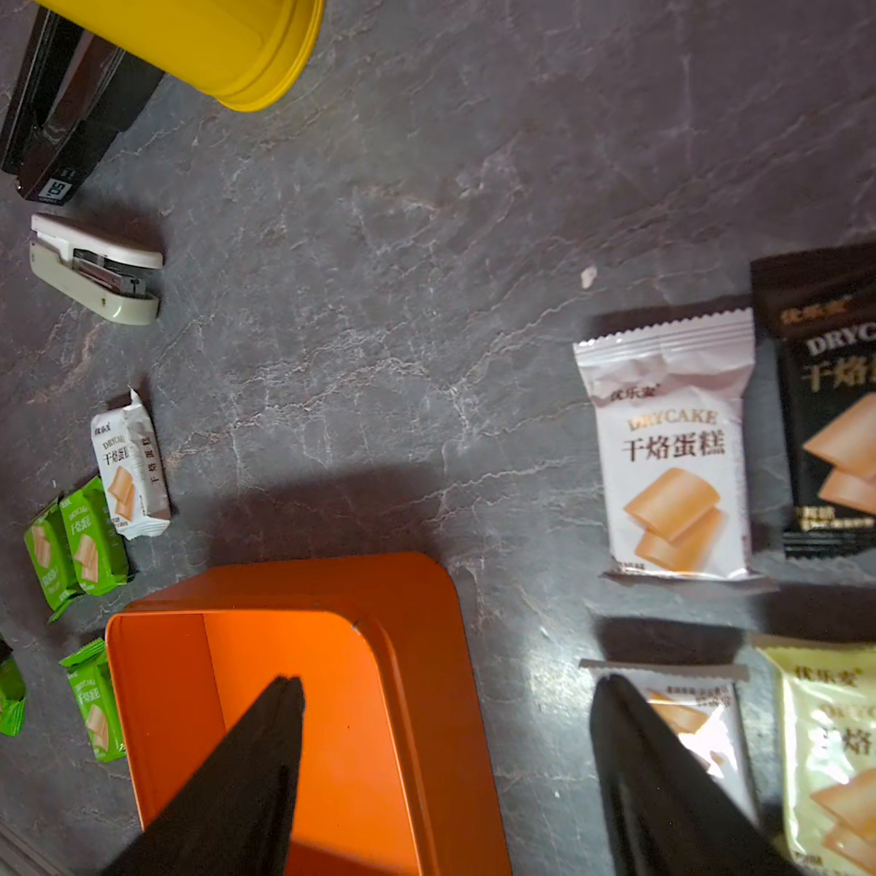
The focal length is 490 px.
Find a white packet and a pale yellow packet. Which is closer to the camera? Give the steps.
White packet: pixel (121, 430), depth ≈ 31.9 cm
Pale yellow packet: pixel (870, 701), depth ≈ 14.7 cm
Compare the depths: 14.7 < 31.9
Answer: pale yellow packet
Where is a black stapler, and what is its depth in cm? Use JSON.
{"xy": [82, 93], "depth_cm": 28.2}
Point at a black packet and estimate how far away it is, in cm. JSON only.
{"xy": [870, 312], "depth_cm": 13.8}
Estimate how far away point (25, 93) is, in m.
0.298
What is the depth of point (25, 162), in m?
0.318
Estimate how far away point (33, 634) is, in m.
0.443
